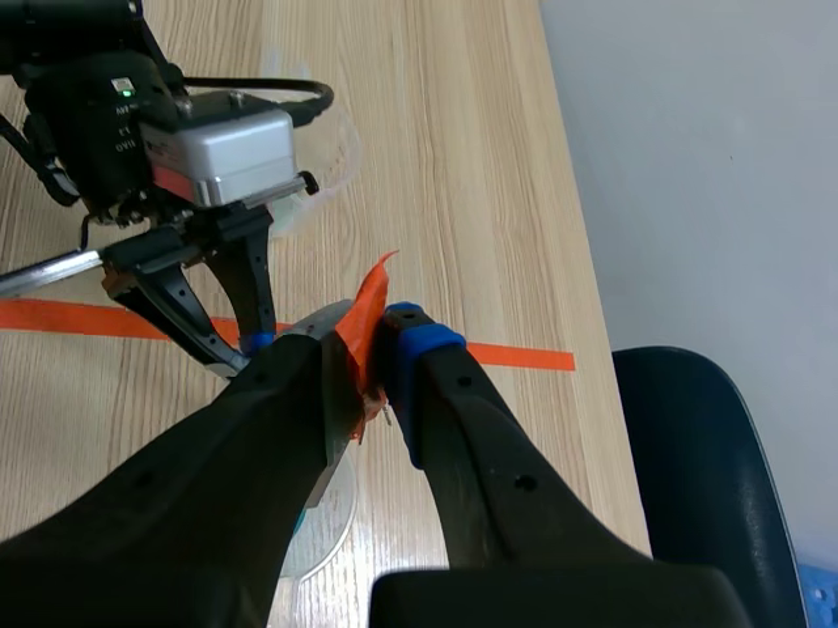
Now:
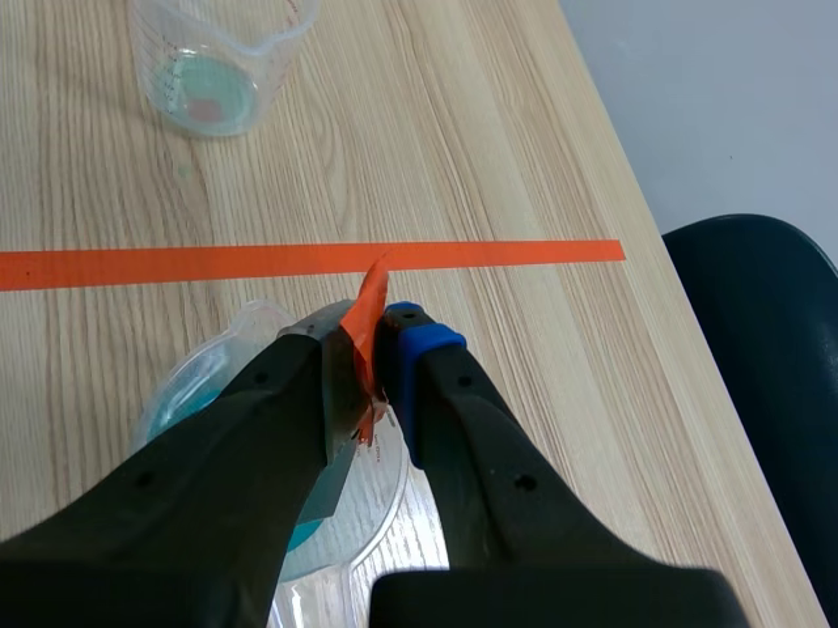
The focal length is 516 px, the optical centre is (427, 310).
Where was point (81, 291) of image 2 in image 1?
[149, 341]
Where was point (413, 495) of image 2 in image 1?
[358, 534]
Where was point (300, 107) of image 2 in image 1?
[333, 215]
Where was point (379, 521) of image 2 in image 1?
[327, 550]
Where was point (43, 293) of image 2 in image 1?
[123, 340]
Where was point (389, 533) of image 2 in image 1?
[334, 560]
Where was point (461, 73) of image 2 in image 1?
[468, 196]
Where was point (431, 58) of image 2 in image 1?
[446, 181]
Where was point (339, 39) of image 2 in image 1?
[375, 160]
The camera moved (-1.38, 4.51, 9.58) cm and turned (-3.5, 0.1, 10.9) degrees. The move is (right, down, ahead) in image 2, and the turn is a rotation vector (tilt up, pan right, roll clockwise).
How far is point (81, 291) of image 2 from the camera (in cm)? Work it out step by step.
Match in image 1: (149, 341)
Lens distortion: small
With the camera's turn undone = (149, 341) rotated by (3.5, -0.1, -10.9) degrees = (157, 362)
Disparity in x = 157 - 81 = 76 px
Pixels from centre = 157 - 427 = -270 px
Depth = (focal length × move right - pixels from centre × move ahead) / disparity = (516 × (-1.38) - (-270) × 9.58) / 76 = (-712.08 - (-2586.6)) / 76 = 1874.52 / 76 = 24.7 cm
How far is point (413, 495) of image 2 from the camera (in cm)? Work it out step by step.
Match in image 1: (358, 534)
Lens distortion: small
With the camera's turn undone = (358, 534) rotated by (3.5, -0.1, -10.9) degrees = (398, 506)
Disparity in x = 398 - 413 = -15 px
Pixels from centre = 398 - 427 = -29 px
Depth = (focal length × move right - pixels from centre × move ahead) / disparity = (516 × (-1.38) - (-29) × 9.58) / (-15) = (-712.08 - (-277.82)) / (-15) = -434.26 / (-15) = 29.0 cm
